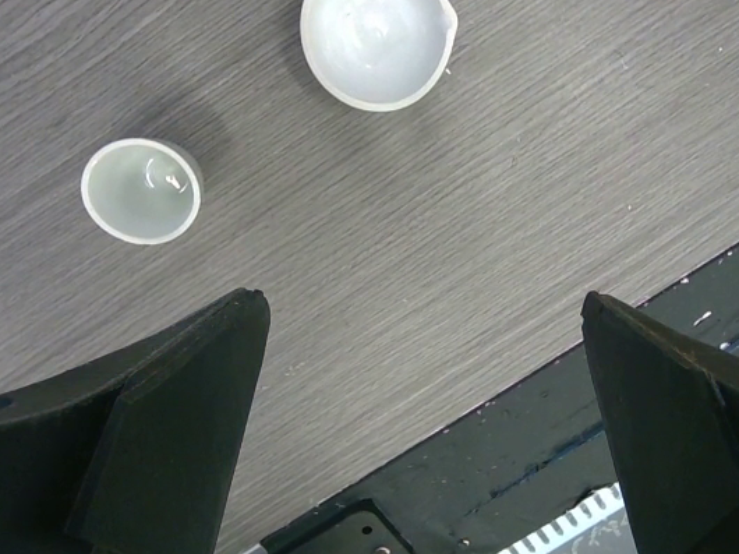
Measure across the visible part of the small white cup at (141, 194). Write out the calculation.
True size ≈ 4.4 cm
Edges: (141, 138), (141, 243)
Size in pixels = 243 − 138 = 105 px
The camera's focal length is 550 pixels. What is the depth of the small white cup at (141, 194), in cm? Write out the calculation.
Depth = focal length × true size ÷ size in pixels = 550 × 4.4 ÷ 105 = 23.0 cm
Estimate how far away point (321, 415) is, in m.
0.308
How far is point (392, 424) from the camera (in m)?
0.318
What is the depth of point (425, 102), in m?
0.267
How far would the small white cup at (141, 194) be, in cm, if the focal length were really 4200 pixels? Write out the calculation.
Depth = focal length × true size ÷ size in pixels = 4200 × 4.4 ÷ 105 = 176.0 cm
